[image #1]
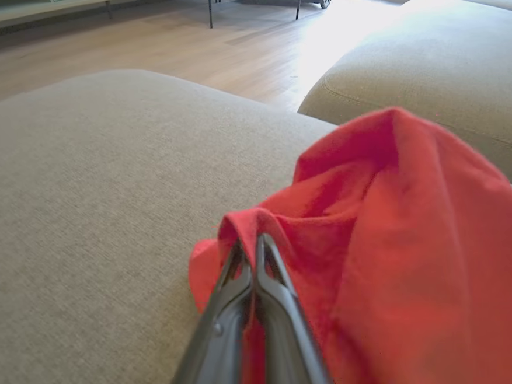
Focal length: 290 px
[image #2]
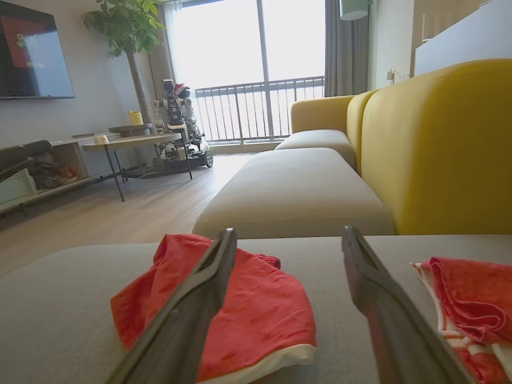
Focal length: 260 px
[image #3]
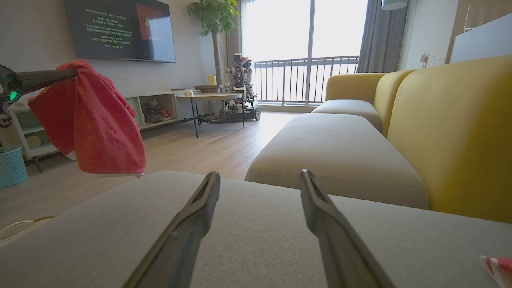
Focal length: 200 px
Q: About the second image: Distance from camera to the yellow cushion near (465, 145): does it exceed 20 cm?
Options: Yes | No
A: Yes
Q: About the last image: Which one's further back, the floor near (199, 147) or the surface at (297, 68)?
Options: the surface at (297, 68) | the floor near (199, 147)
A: the surface at (297, 68)
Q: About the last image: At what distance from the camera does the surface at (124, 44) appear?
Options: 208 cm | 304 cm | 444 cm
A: 208 cm
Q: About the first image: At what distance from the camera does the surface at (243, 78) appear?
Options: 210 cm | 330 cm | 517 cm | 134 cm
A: 134 cm
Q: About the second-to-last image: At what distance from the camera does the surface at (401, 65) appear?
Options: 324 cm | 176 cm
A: 176 cm
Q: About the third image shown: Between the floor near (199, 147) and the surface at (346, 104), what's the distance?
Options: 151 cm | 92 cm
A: 151 cm
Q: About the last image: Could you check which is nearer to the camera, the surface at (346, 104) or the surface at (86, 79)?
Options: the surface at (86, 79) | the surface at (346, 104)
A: the surface at (86, 79)
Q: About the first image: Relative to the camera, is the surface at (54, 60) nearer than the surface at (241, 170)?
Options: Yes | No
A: No
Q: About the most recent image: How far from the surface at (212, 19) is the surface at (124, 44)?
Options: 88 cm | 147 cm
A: 147 cm
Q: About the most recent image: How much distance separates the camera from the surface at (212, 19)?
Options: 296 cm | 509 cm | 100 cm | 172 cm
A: 296 cm
